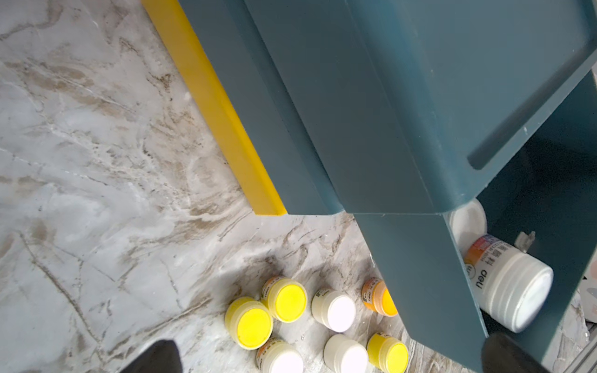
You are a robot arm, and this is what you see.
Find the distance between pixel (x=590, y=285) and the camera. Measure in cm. 60.1 centimetres.
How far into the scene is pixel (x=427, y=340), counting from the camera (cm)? 16.4 centimetres.
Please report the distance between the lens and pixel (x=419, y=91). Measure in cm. 9.9 centimetres.
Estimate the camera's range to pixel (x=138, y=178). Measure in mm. 268 millimetres.
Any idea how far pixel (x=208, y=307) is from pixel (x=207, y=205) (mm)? 83 millimetres.
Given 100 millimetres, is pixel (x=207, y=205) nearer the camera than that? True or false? False.
